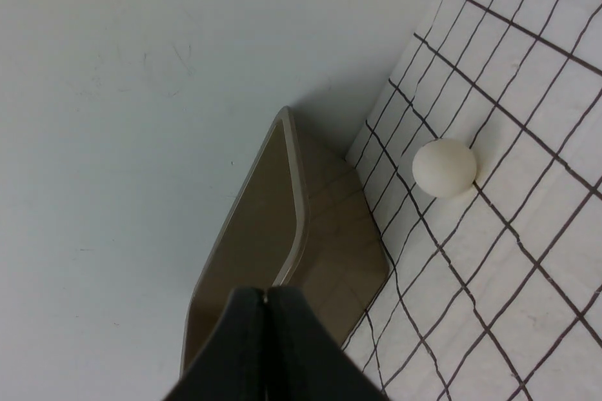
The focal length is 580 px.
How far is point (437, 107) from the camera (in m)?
0.479
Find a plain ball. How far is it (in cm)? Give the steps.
Pixel: (444, 166)
Opposite edges: (412, 167), (476, 167)
Size in pixels = 476 − 412 = 64 px
Physical size ≈ 4.1 cm
Depth = focal length × physical size / size in pixels = 580 × 4.1 / 64 = 37.2 cm
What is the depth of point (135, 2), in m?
0.551
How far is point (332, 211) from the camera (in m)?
0.481
